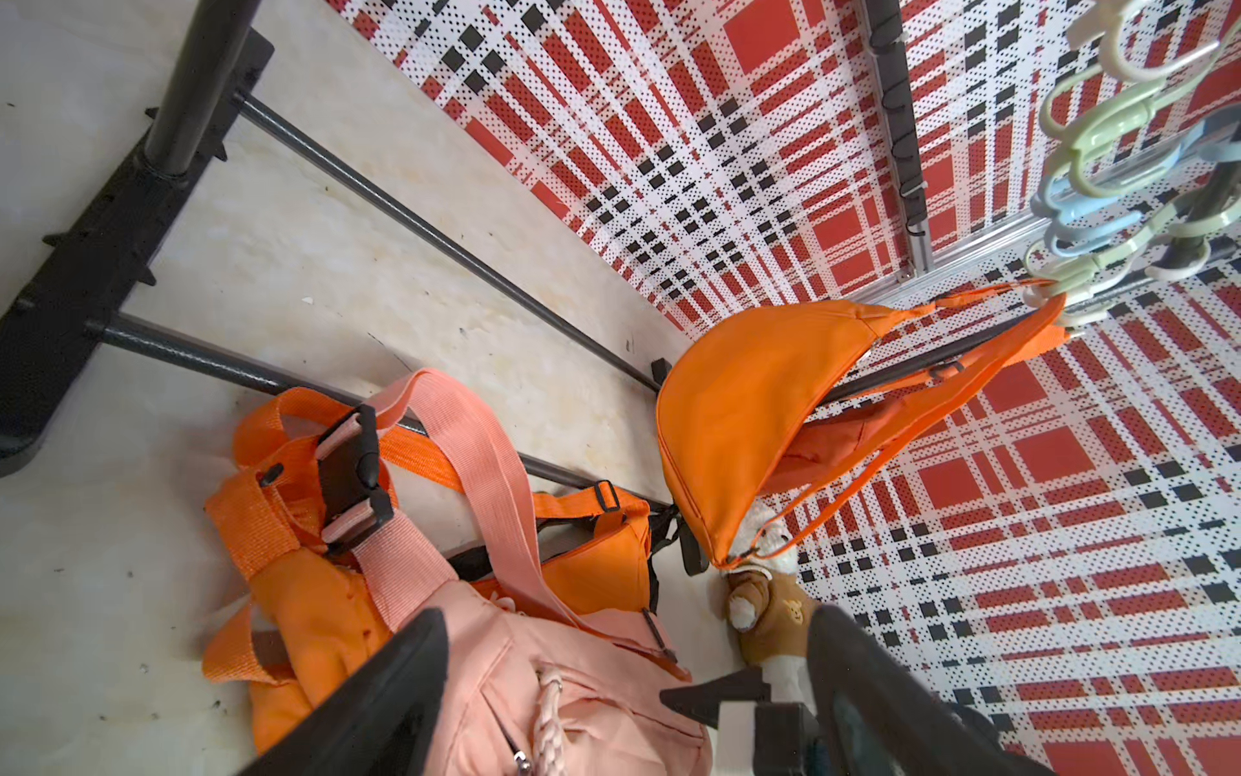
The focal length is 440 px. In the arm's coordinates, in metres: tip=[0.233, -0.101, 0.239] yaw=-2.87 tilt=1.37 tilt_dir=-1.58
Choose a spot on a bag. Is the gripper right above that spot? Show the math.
Bag: pixel (558, 677)
Going straight down, the gripper lands at: (220, 731)
Error right in the picture ≈ 0.122 m
Error up in the picture ≈ 0.028 m
Picture right, in the arm's axes = (cos(yaw), sin(yaw)) = (cos(-2.87), sin(-2.87)) = (-0.963, -0.268)
Picture up, in the arm's axes = (-sin(yaw), cos(yaw)) = (0.268, -0.963)
Move = error right * picture right + error up * picture up = 0.122 * (-0.963, -0.268) + 0.028 * (0.268, -0.963) = (-0.110, -0.060) m
New position = tip + move = (0.233, -0.101) + (-0.110, -0.060) = (0.123, -0.161) m
Distance to move = sqrt((-0.110)^2 + (-0.060)^2) = 0.125 m
Lined up (within 0.02 m)? 0.125 >= 0.02, so no
